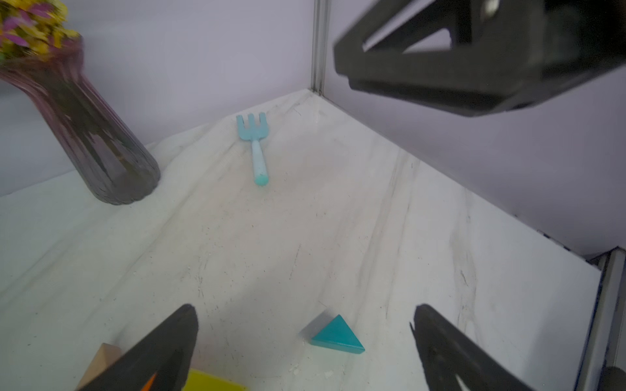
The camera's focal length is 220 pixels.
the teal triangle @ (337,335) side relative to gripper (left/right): Right.
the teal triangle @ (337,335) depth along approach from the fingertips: 9.1 centimeters.
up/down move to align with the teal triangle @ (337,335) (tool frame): 15.8 centimeters down.
